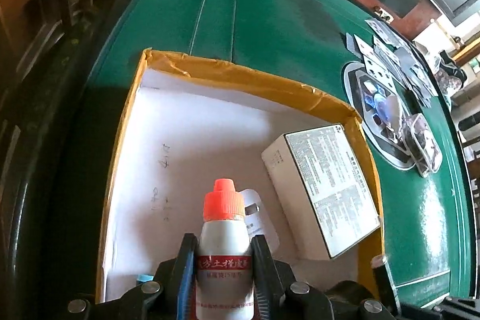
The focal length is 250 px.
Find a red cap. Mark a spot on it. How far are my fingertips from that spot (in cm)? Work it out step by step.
Where the fingertips would meet: at (222, 248), depth ≈ 13.1 cm
Red cap: at (222, 203), depth ≈ 11.4 cm
Forward = object depth - fingertip depth = 11.4 - 13.1 = -1.7 cm
Right of the fingertips ≈ 0.0 cm
Down from the fingertips ≈ -2.6 cm
Distance = sqrt(forward^2 + right^2 + down^2) = sqrt((-1.7)^2 + 0.0^2 + (-2.6)^2) = 3.1 cm
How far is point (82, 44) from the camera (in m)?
0.185
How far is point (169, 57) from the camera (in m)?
0.161
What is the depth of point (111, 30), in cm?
19.8
